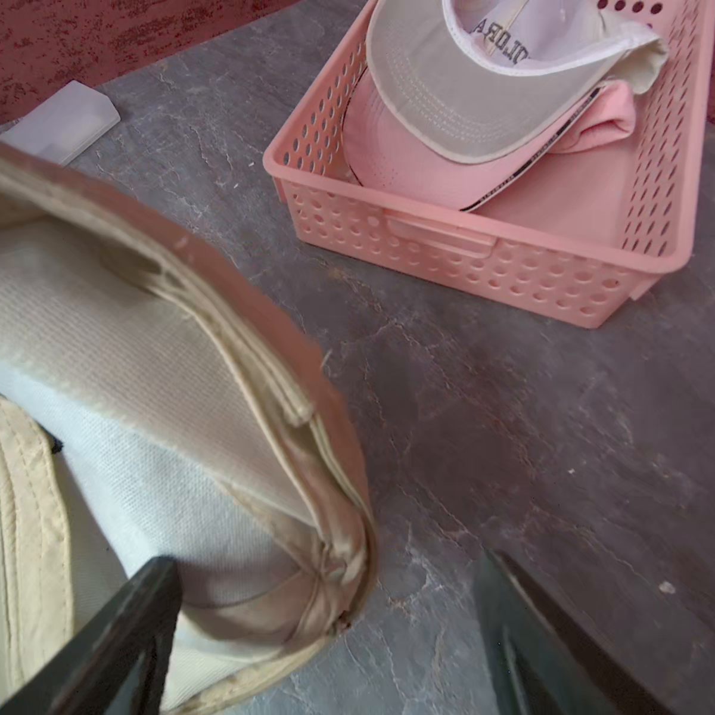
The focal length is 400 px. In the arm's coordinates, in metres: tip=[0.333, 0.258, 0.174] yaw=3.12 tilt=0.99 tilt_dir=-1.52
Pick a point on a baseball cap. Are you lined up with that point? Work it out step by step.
Baseball cap: at (481, 70)
Going straight down, the gripper lands at: (353, 591)
Gap right in the image: about 0.120 m
Gap up in the image: about 0.348 m
Image right, in the arm's axes = (cos(yaw), sin(yaw)) = (cos(3.12), sin(3.12)) = (-1.000, 0.022)
Image up, in the arm's axes = (-sin(yaw), cos(yaw)) = (-0.022, -1.000)
Move = gap right * image right + gap up * image up = 0.120 * (-1.000, 0.022) + 0.348 * (-0.022, -1.000) = (-0.128, -0.345) m
Target = tip + move = (0.333, 0.258) + (-0.128, -0.345) = (0.205, -0.087) m
Distance to move = sqrt((-0.128)^2 + (-0.345)^2) = 0.368 m
Lined up (within 0.02 m)? 0.368 >= 0.02, so no
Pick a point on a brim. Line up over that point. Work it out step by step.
Brim: at (473, 112)
Going straight down, the gripper lands at: (353, 591)
Gap right in the image: about 0.110 m
Gap up in the image: about 0.316 m
Image right, in the arm's axes = (cos(yaw), sin(yaw)) = (cos(3.12), sin(3.12)) = (-1.000, 0.022)
Image up, in the arm's axes = (-sin(yaw), cos(yaw)) = (-0.022, -1.000)
Move = gap right * image right + gap up * image up = 0.110 * (-1.000, 0.022) + 0.316 * (-0.022, -1.000) = (-0.117, -0.314) m
Target = tip + move = (0.333, 0.258) + (-0.117, -0.314) = (0.216, -0.056) m
Distance to move = sqrt((-0.117)^2 + (-0.314)^2) = 0.335 m
Lined up before moving (within 0.02 m)? 0.335 >= 0.02, so no
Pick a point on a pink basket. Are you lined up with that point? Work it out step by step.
Pink basket: at (565, 249)
Going straight down, the gripper lands at: (353, 591)
Gap right in the image: about 0.123 m
Gap up in the image: about 0.150 m
Image right, in the arm's axes = (cos(yaw), sin(yaw)) = (cos(3.12), sin(3.12)) = (-1.000, 0.022)
Image up, in the arm's axes = (-sin(yaw), cos(yaw)) = (-0.022, -1.000)
Move = gap right * image right + gap up * image up = 0.123 * (-1.000, 0.022) + 0.150 * (-0.022, -1.000) = (-0.126, -0.147) m
Target = tip + move = (0.333, 0.258) + (-0.126, -0.147) = (0.207, 0.111) m
Distance to move = sqrt((-0.126)^2 + (-0.147)^2) = 0.194 m
Lined up (within 0.02 m)? 0.194 >= 0.02, so no
